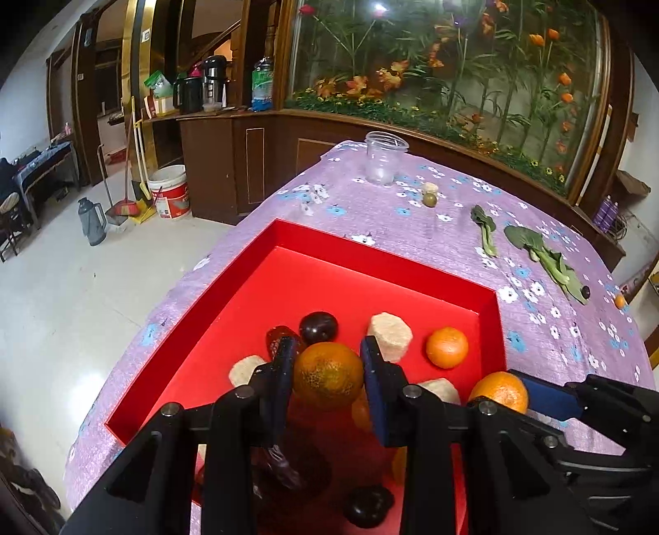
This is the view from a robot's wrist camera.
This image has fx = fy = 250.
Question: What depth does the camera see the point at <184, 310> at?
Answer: The camera is 7.3 inches from the point at <184, 310>.

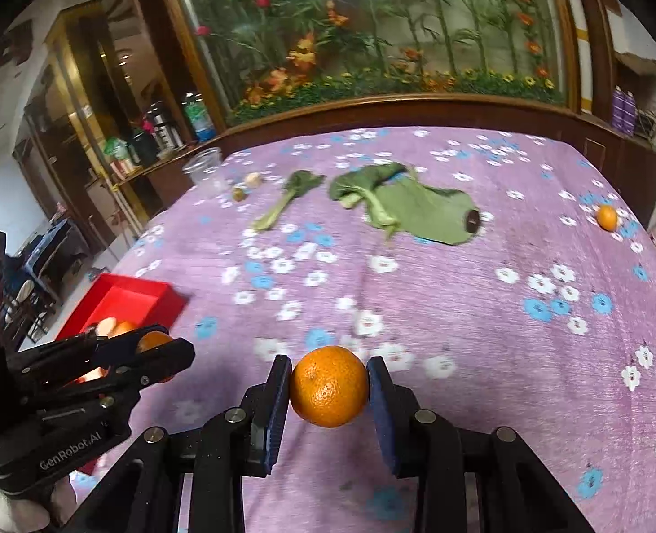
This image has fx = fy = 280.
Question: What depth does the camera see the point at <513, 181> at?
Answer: The camera is 12.4 inches from the point at <513, 181>.

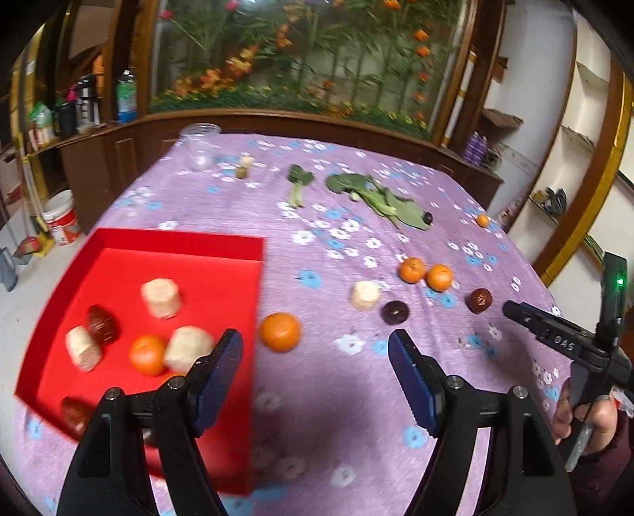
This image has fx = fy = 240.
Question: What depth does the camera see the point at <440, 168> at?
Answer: The camera is 53.6 inches from the point at <440, 168>.

